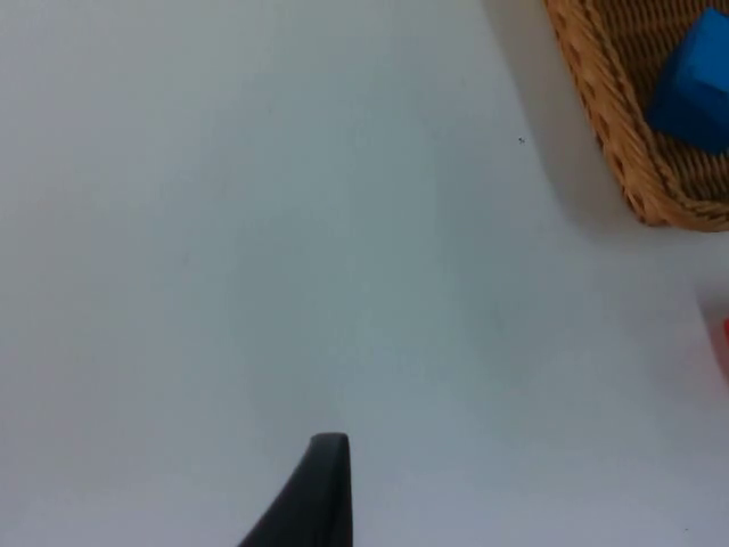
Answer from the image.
i need the depth for pixel <620, 323>
Round it. Reply in plain English.
The camera is 40 centimeters from pixel <620, 323>.

Say the depth of pixel <185, 241>. Round it. Reply in plain English.
Close to 39 centimeters.

Next, the distance between pixel <344, 164> and pixel <542, 336>. Round it. Reply in plain English.
I'd say 15 centimeters.

